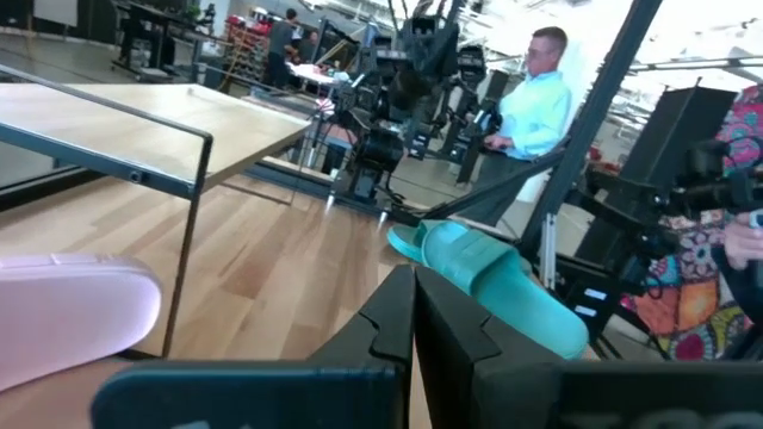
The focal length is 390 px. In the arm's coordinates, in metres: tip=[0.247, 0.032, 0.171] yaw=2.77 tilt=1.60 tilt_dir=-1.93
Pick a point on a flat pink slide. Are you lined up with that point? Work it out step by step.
Flat pink slide: pixel (72, 312)
Where the gripper would land if it went straight down: below the picture
Offset right in the picture ≈ -0.161 m
Offset up in the picture ≈ 0.095 m
Picture right, in the arm's axes = (cos(yaw), sin(yaw)) = (cos(2.77), sin(2.77)) = (-0.932, 0.363)
Picture up, in the arm's axes = (-sin(yaw), cos(yaw)) = (-0.363, -0.932)
Move = offset right × picture right + offset up × picture up = -0.161 × (-0.932, 0.363) + 0.095 × (-0.363, -0.932) = (0.116, -0.147) m
New position = tip + move = (0.247, 0.032) + (0.116, -0.147) = (0.363, -0.115) m
Distance to move = √(0.116² + (-0.147)²) = 0.187 m
Lined up (within 0.02 m)? 0.187 ≥ 0.02, so no
